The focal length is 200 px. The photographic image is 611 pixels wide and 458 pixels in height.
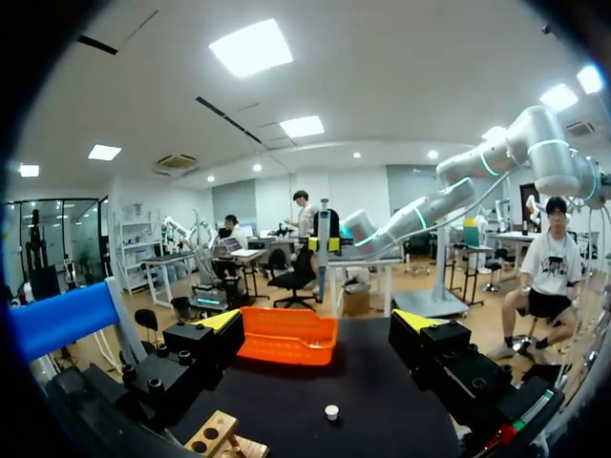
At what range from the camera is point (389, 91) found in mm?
1849

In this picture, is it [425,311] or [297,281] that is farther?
[297,281]

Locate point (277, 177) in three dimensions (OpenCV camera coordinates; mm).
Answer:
(-1061, -1703, 5479)

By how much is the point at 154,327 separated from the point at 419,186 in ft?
19.335

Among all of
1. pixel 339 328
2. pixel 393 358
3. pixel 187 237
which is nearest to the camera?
pixel 393 358

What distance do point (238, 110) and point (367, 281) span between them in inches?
118.24

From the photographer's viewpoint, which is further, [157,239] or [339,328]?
[157,239]

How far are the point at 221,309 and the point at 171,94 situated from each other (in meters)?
2.676

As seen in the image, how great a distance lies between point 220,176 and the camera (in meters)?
4.850

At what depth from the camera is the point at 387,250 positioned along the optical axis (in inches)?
25.35

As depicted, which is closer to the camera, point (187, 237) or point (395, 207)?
point (187, 237)

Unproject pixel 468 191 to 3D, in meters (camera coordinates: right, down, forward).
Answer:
(0.476, -0.146, 0.486)

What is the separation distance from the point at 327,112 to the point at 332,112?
69 millimetres

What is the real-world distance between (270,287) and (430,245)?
3.016 metres

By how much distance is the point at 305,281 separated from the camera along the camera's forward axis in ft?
7.642

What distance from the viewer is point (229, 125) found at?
246.3cm

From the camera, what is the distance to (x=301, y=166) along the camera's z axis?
485.6 centimetres

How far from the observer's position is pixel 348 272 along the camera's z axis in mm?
3162

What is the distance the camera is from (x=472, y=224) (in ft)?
10.483

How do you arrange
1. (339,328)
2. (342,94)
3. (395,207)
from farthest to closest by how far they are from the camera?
1. (395,207)
2. (342,94)
3. (339,328)

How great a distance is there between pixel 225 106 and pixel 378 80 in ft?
6.020

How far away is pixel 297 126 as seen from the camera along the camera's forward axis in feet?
9.104

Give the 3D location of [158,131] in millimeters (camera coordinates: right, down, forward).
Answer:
(-2239, -1531, 1930)
